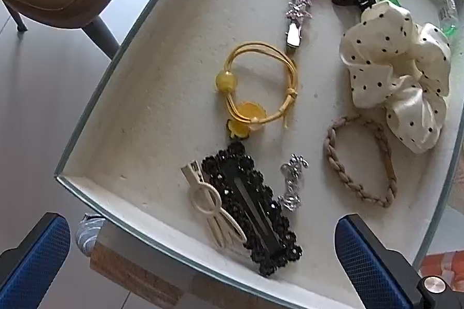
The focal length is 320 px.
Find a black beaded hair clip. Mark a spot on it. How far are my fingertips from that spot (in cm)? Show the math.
Where the fingertips would meet: at (201, 207), depth ≈ 13.1 cm
Black beaded hair clip: at (231, 171), depth ≈ 18.5 cm
Ahead = object depth − fingertip depth = 18.5 − 13.1 = 5.4 cm
Right of the fingertips ≈ 1.7 cm
Down from the fingertips ≈ -0.7 cm
Total distance = √(ahead² + right² + down²) = √(5.4² + 1.7² + (-0.7)²) = 5.7 cm
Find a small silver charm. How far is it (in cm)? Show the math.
Position in the image: (291, 171)
Edges: (286, 209), (296, 155)
Apparent span = √((296 − 286)² + (209 − 155)²) = 55 px
Actual span ≈ 3.3 cm
Depth = focal length × actual span / apparent span = 320 × 3.3 / 55 = 19.2 cm
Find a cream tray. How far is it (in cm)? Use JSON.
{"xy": [156, 114], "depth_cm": 19.7}
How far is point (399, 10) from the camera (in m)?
0.14
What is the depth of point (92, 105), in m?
0.17
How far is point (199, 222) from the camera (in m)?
0.18
